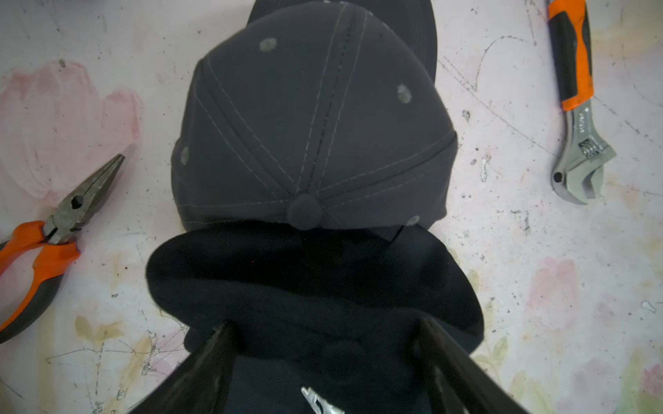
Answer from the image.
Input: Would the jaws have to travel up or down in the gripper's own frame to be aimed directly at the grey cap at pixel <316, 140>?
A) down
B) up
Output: B
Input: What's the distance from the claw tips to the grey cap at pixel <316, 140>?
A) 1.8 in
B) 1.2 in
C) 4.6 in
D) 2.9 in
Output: D
